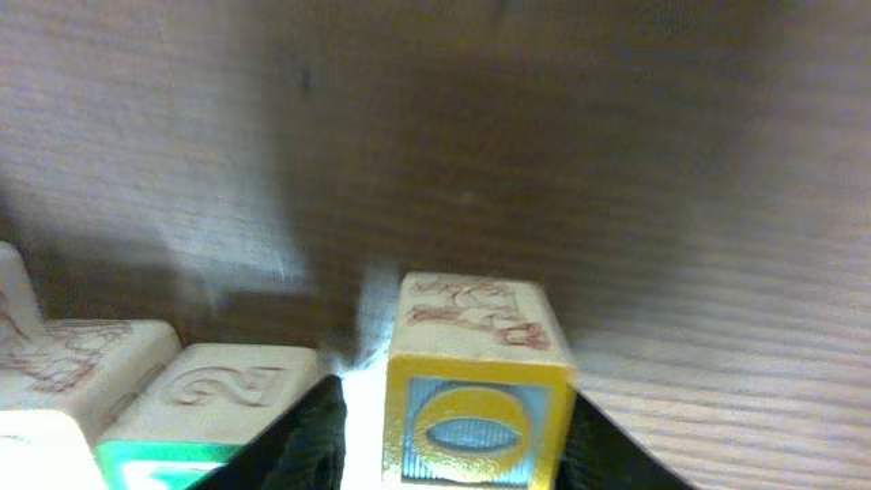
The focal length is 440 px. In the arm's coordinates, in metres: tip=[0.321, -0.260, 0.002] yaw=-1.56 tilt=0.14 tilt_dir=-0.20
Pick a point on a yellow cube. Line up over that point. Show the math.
Yellow cube: at (482, 373)
Where the gripper would land: (434, 402)
Error right in the picture ≈ 0.007 m
Error up in the picture ≈ 0.022 m
Picture right, in the arm's axes = (cos(yaw), sin(yaw)) = (cos(-1.56), sin(-1.56)) = (0.011, -1.000)
Picture up, in the arm's axes = (-sin(yaw), cos(yaw)) = (1.000, 0.011)
Move = error right * picture right + error up * picture up = 0.007 * (0.011, -1.000) + 0.022 * (1.000, 0.011) = (0.022, -0.007) m
Target = tip + move = (0.321, -0.260) + (0.022, -0.007) = (0.343, -0.267) m
Distance to move = sqrt(0.022^2 + (-0.007)^2) = 0.023 m
Lined up before moving (within 0.02 m)? 0.023 >= 0.02, so no
